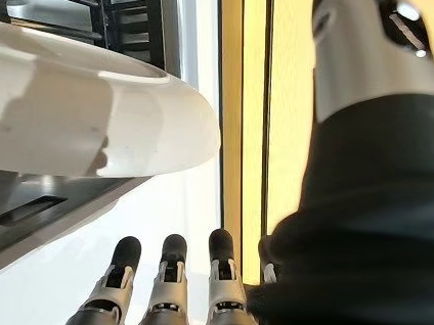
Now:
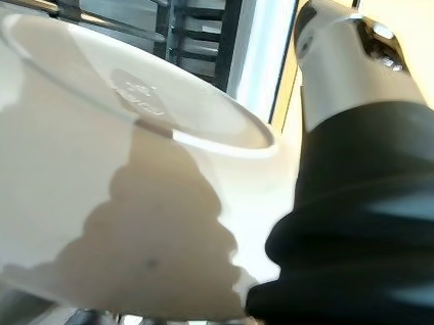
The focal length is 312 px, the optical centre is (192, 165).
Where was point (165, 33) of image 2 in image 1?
[101, 31]
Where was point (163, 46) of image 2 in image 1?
[102, 43]
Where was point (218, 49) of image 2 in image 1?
[150, 36]
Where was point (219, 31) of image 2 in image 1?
[148, 20]
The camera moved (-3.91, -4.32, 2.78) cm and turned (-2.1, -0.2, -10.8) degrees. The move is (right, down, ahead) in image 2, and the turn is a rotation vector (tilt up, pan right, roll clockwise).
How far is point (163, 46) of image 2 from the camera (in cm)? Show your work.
Match in image 1: (102, 43)
Lens distortion: small
Corrected for the turn = (102, 43) rotated by (2.1, 0.2, 10.8) degrees = (128, 15)
Parallax in x = 128 - 163 = -35 px
Pixels from centre = 128 - 192 = -64 px
Depth = (focal length * move right - pixels from centre * move ahead) / parallax = (312 * (-3.91) - (-64) * 2.78) / (-35) = (-1219.92 - (-177.92)) / (-35) = -1042 / (-35) = 29.8 cm
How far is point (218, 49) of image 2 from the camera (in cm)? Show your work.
Match in image 1: (150, 36)
Lens distortion: small
Corrected for the turn = (150, 36) rotated by (2.1, 0.2, 10.8) degrees = (177, 17)
Parallax in x = 177 - 218 = -41 px
Pixels from centre = 177 - 192 = -15 px
Depth = (focal length * move right - pixels from centre * move ahead) / parallax = (312 * (-3.91) - (-15) * 2.78) / (-41) = (-1219.92 - (-41.7)) / (-41) = -1178.22 / (-41) = 28.7 cm
